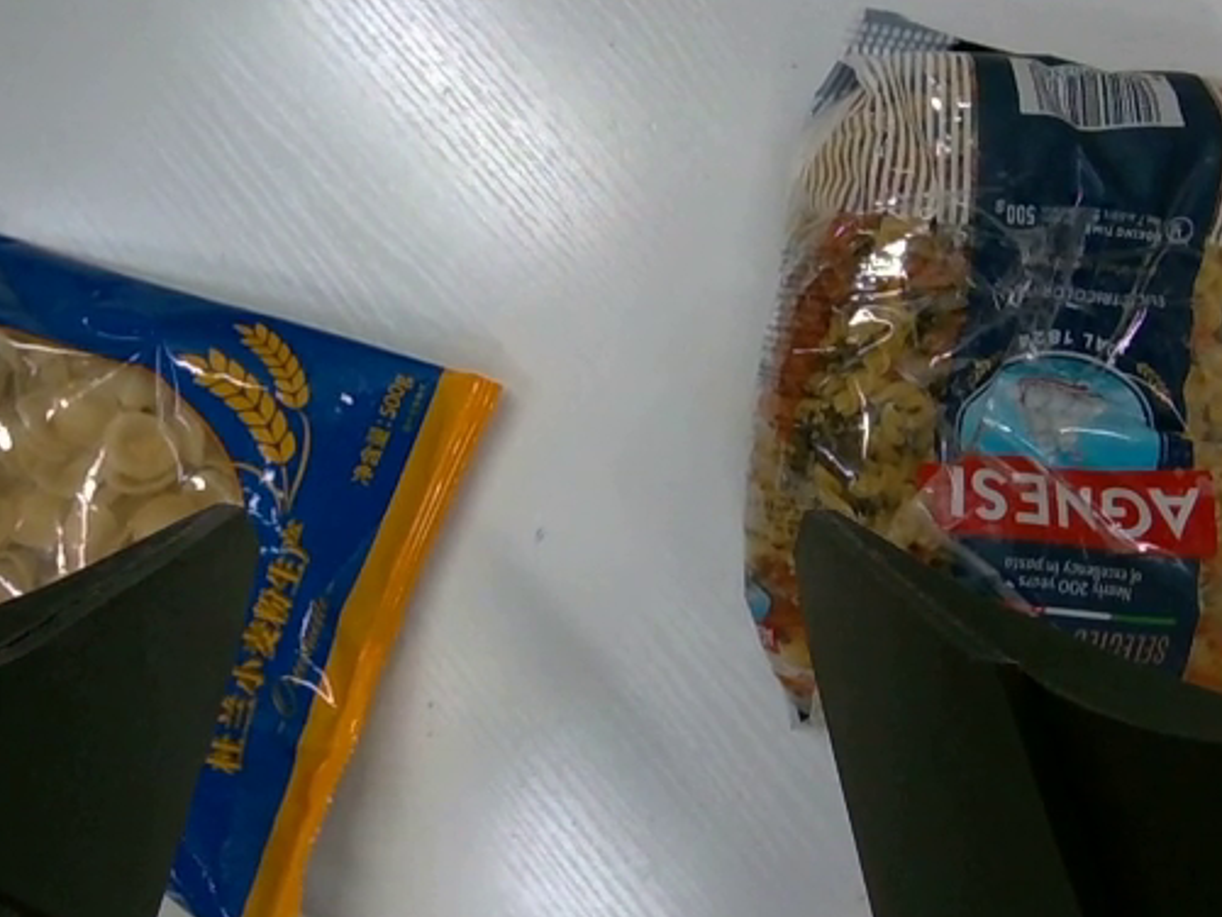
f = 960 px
[INFO] the red logo at 1135,510 major axis length: 7.0cm
[INFO] width of the red logo at 1135,510 in scene: 1.9cm
